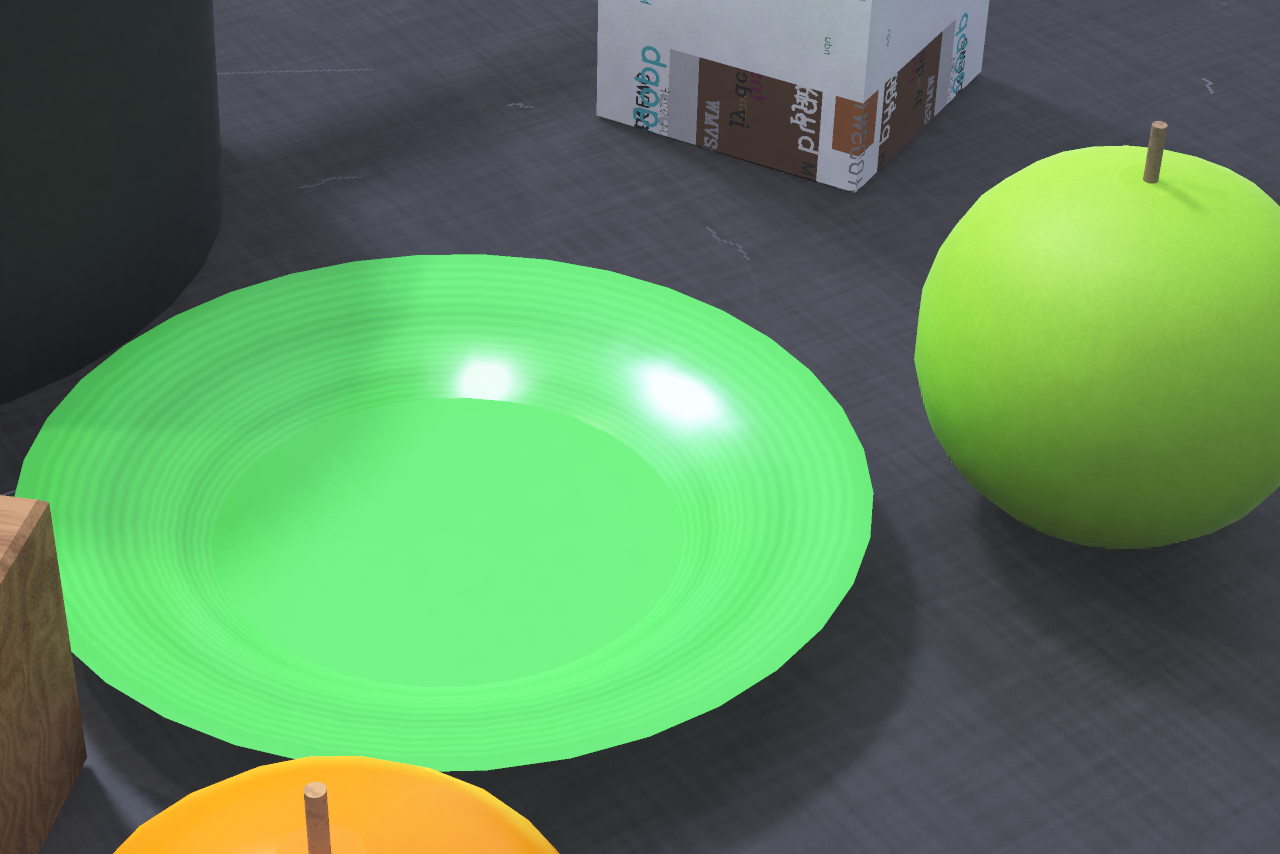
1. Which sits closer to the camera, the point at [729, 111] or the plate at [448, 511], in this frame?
the plate at [448, 511]
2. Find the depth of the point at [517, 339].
45.4 centimetres
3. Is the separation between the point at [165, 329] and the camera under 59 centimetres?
yes
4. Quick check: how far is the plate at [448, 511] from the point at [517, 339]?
4.7 centimetres
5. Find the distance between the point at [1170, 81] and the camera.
56.8 centimetres
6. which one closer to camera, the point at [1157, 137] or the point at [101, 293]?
the point at [1157, 137]
